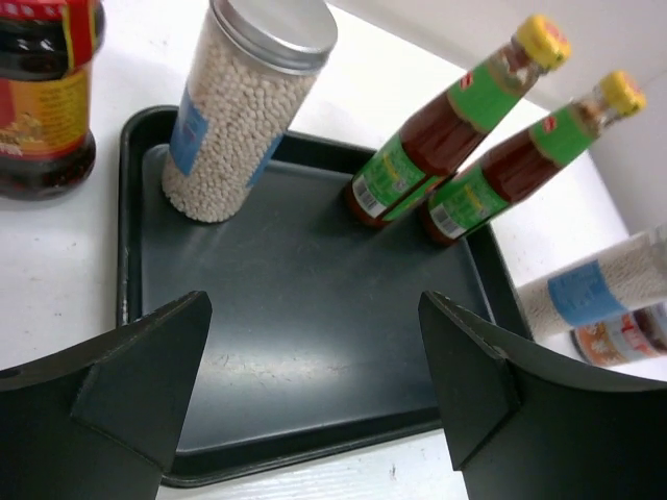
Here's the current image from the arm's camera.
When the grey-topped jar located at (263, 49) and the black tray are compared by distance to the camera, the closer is the grey-topped jar.
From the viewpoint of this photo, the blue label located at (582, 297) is 36.0 cm away.
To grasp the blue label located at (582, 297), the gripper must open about 4.7 cm.
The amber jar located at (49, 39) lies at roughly 15.0 cm from the camera.
